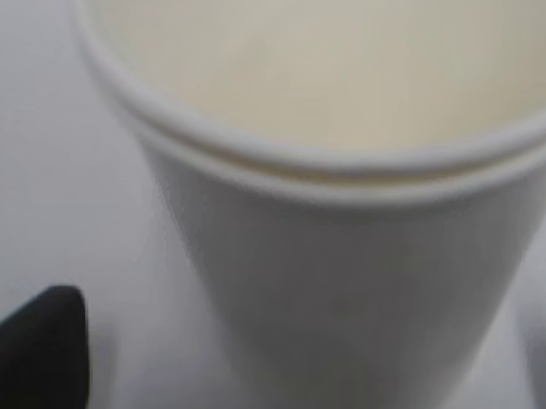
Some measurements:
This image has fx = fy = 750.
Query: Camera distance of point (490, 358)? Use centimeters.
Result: 14.1
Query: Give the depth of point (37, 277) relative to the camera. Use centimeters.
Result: 16.1
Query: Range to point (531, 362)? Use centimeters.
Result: 14.0
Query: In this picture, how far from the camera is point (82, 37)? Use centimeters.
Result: 20.5
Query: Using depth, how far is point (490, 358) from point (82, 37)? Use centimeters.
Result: 13.5
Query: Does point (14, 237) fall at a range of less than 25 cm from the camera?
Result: yes
